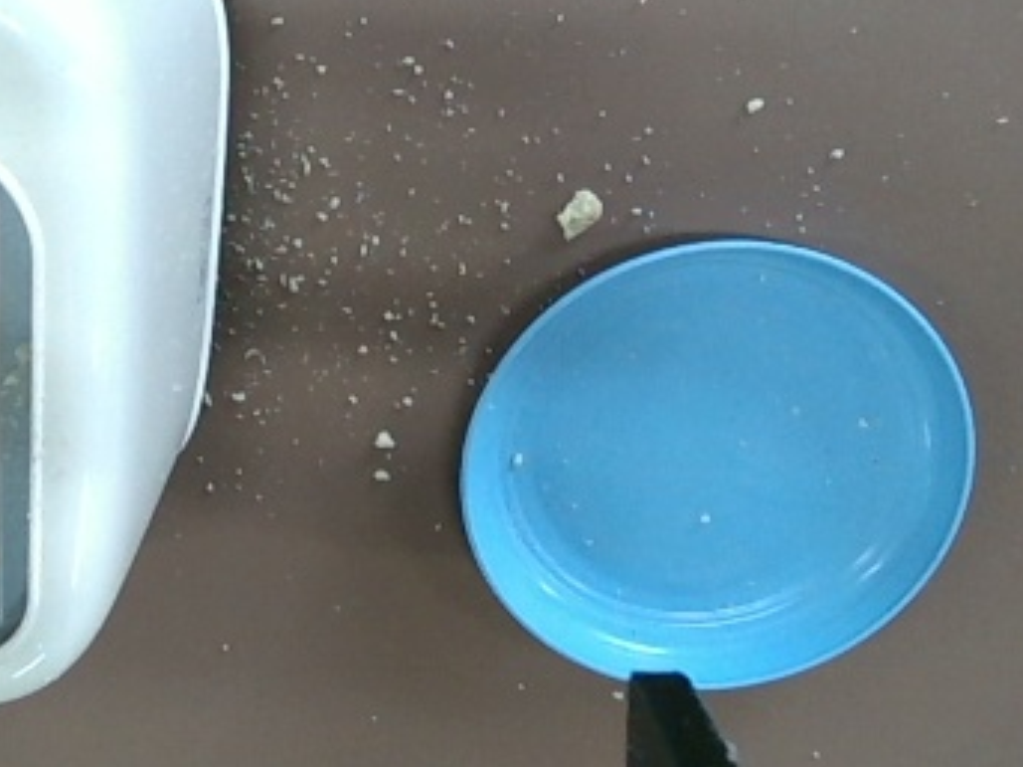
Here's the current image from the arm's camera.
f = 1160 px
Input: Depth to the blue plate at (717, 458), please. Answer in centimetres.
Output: 46.8 cm.
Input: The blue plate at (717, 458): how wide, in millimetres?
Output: 197 mm.
